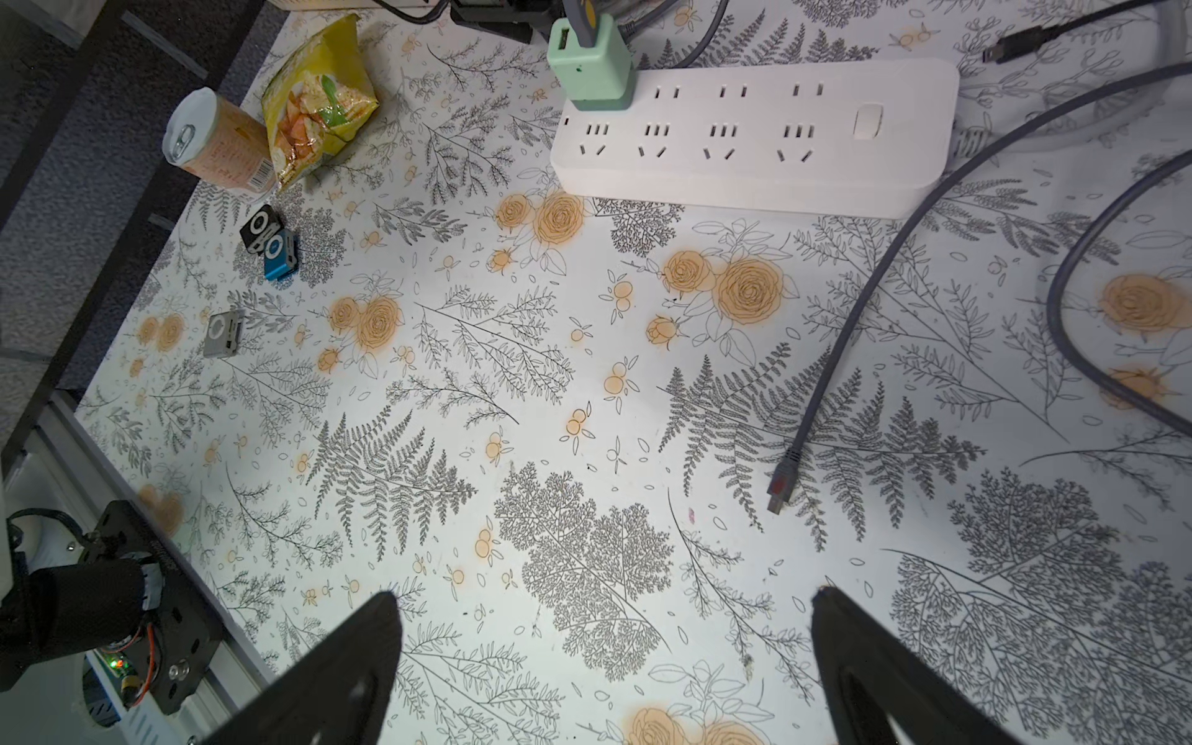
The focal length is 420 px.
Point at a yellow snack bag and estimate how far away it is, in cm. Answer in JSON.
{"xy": [320, 99], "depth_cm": 37.0}
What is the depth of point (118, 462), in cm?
42.2
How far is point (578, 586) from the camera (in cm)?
25.2
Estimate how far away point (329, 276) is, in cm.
37.8
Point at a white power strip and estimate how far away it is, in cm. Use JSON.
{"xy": [826, 138], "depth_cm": 22.9}
